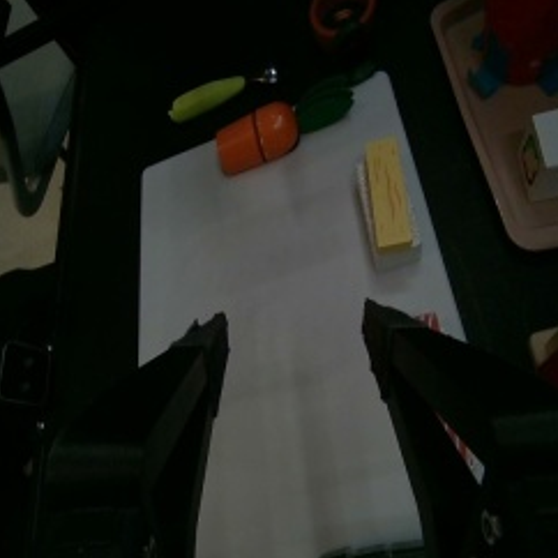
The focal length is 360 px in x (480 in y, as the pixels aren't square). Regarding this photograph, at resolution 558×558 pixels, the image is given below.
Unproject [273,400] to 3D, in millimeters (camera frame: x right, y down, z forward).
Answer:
(-4, 71, 284)

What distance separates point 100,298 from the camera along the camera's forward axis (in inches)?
14.27

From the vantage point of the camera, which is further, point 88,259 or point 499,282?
point 88,259

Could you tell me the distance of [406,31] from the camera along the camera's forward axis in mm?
372

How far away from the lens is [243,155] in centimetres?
34.1

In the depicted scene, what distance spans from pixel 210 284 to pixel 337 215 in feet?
0.407

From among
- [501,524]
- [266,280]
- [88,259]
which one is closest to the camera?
[501,524]

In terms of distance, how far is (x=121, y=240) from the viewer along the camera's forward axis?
1.248 ft

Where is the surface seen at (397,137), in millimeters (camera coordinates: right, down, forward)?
(109, -98, 333)

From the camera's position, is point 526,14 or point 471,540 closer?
point 471,540

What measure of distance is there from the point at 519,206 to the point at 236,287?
0.237 m

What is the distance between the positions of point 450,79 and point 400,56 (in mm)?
60

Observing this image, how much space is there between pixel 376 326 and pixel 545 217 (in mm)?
228

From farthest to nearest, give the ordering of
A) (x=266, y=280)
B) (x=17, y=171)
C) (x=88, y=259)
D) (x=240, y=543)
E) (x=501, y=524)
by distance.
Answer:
1. (x=17, y=171)
2. (x=88, y=259)
3. (x=266, y=280)
4. (x=240, y=543)
5. (x=501, y=524)

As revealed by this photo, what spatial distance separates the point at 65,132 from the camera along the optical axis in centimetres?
80.3

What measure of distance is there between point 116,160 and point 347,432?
345mm

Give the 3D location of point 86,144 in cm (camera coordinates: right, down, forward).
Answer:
(-23.9, -12.6, 44.7)

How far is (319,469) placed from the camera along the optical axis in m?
0.259

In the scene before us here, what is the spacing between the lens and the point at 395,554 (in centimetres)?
20.6

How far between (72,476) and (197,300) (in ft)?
0.869

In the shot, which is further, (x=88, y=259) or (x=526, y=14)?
(x=88, y=259)

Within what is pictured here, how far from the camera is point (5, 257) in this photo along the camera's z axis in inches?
55.04

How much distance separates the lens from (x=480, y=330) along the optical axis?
0.261 metres
